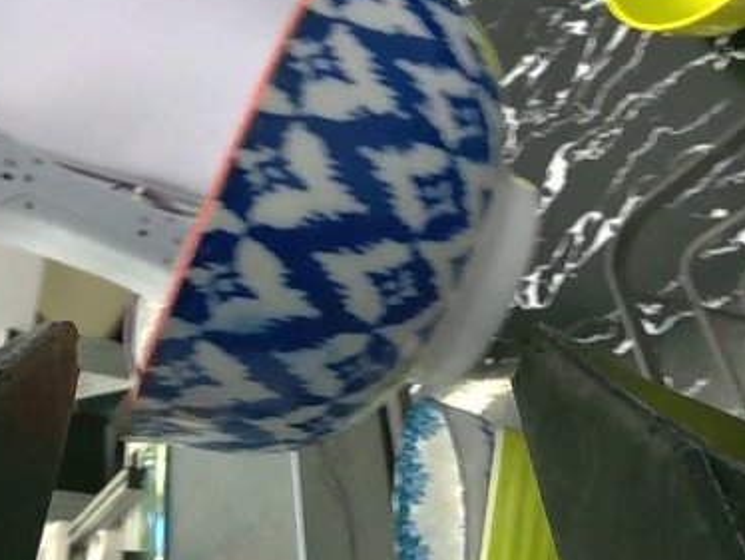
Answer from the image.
<question>Can you tell how far the blue-rimmed bowl at pixel (x=435, y=525) is from the camera in centimetres?</question>
<answer>42.8</answer>
<question>How far should the hand move laterally to line up with the blue-rimmed bowl at pixel (x=435, y=525) in centimetres?</question>
<answer>right: 7.7</answer>
